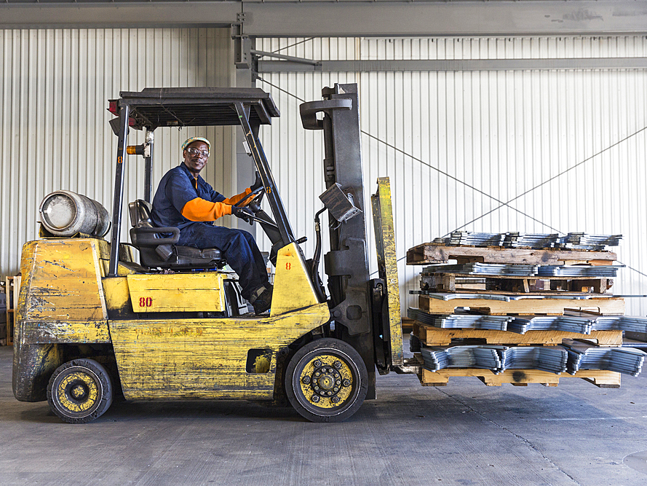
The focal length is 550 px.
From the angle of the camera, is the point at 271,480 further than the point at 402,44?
No

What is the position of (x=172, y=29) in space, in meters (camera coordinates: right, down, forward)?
(-3.22, -4.54, 11.59)

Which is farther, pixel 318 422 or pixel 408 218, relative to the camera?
pixel 408 218

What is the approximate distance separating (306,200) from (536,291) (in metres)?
7.26

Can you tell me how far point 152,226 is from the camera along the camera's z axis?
4.49 m

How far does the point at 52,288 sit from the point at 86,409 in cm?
101

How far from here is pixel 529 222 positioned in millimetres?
11444

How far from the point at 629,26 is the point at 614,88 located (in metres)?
1.54

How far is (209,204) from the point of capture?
4.35 metres

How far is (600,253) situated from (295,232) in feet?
24.0

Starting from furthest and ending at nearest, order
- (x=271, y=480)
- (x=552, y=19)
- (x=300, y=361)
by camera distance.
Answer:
1. (x=552, y=19)
2. (x=300, y=361)
3. (x=271, y=480)

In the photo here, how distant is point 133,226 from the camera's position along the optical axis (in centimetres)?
448

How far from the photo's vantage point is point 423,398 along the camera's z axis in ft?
17.7

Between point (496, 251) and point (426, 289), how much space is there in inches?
33.2

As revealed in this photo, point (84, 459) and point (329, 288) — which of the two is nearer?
point (84, 459)

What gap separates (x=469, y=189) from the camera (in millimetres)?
11519

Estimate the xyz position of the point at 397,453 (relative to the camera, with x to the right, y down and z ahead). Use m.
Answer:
(0.48, 1.39, 3.60)

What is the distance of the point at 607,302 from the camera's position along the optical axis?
4560 mm

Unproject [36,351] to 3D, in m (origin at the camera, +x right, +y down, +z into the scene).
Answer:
(-2.32, 0.87, 4.38)

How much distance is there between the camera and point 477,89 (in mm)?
11592

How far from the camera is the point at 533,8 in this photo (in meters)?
10.2

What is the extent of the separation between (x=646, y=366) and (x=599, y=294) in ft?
12.7

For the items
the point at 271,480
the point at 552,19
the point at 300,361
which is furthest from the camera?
the point at 552,19
